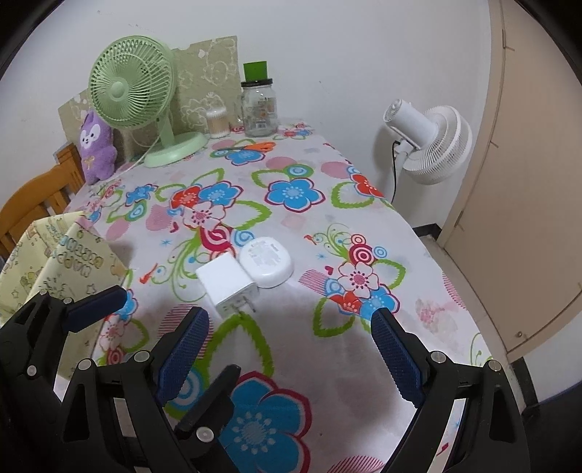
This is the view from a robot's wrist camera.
Prompt: How do the spot at pixel (139, 219) and the white floor fan @ (429, 145) compare, which is closer to the camera?
Response: The spot at pixel (139, 219)

Prompt: Does the cotton swab pot @ (218, 122) or the flowered tablecloth @ (291, 232) sit farther from the camera?
Response: The cotton swab pot

Prompt: Is the spot at pixel (424, 337) located more distant from the camera compared to the spot at pixel (255, 407)? Reply YES or NO.
Response: YES

Prompt: How distant is the cotton swab pot @ (218, 122) from the white square charger @ (227, 281)?
Response: About 47.7 cm

Prompt: I want to know how far the flowered tablecloth @ (291, 232) is from the white floor fan @ (429, 145).
Response: About 56.2 cm

Prompt: Based on this photo, what's the distance between the white rounded adapter @ (267, 259) and the spot at pixel (306, 57)?
Response: About 60.4 cm

